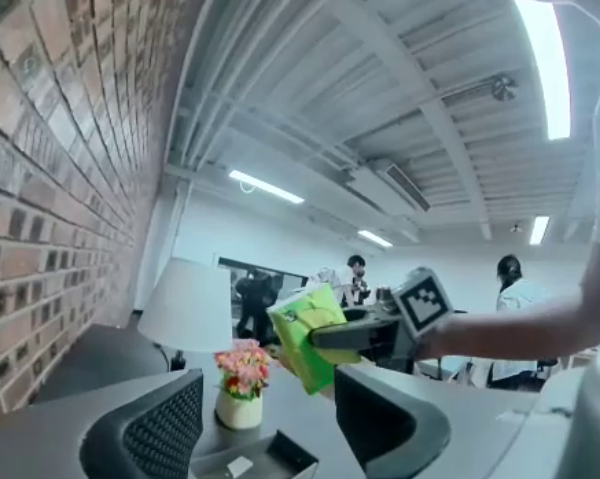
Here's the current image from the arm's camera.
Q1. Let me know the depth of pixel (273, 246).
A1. 4.21 m.

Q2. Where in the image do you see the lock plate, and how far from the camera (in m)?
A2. I can't find the lock plate in this picture.

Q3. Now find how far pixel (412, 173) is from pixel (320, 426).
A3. 3.12 m.

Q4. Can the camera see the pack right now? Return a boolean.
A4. True

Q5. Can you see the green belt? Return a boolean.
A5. False

